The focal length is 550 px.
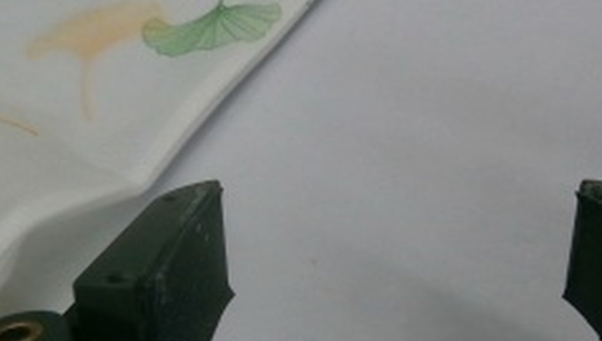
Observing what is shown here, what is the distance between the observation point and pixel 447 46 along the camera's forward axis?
0.186 m

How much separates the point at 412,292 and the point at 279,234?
0.138 ft

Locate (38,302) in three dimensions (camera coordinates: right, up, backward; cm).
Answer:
(-7.4, -3.8, -16.3)

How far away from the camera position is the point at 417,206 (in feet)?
0.503

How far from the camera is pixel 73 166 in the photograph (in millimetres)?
187

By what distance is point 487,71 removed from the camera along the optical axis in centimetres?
17.6

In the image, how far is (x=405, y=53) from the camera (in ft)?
0.618

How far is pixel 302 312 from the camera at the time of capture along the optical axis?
5.65 inches

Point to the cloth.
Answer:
(26, 23)

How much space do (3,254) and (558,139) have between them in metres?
0.167

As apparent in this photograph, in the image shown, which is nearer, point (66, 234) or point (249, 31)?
point (66, 234)

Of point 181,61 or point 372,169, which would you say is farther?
point 181,61

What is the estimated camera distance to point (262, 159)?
0.176 meters

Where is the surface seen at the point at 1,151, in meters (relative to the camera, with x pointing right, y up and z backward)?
(-0.099, 0.006, -0.195)

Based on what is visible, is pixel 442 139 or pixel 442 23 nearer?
pixel 442 139

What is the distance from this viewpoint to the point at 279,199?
16.6 cm

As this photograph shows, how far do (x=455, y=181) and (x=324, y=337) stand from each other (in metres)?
0.058

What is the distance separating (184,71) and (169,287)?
14.2cm
